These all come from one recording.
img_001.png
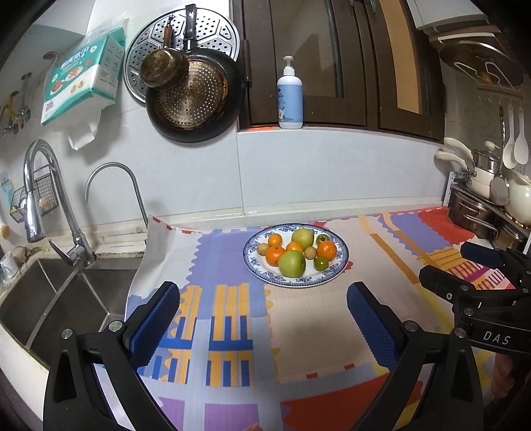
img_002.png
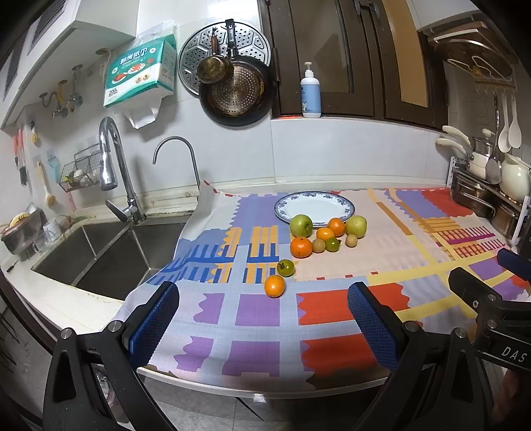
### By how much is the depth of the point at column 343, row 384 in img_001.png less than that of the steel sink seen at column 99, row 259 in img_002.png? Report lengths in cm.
28 cm

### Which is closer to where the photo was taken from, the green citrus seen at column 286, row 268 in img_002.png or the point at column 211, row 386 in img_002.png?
The point at column 211, row 386 in img_002.png

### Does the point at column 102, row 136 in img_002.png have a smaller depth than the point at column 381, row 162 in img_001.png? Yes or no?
Yes

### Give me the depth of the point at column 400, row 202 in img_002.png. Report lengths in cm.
Approx. 55 cm

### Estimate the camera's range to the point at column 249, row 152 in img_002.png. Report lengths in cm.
Approx. 61 cm

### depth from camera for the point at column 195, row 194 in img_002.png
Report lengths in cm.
Approx. 67 cm

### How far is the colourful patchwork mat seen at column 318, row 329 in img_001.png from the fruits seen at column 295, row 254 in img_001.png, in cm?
Approx. 13 cm

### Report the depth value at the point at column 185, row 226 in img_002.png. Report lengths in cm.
Approx. 52 cm

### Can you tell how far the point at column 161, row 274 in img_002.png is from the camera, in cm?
Approx. 41 cm

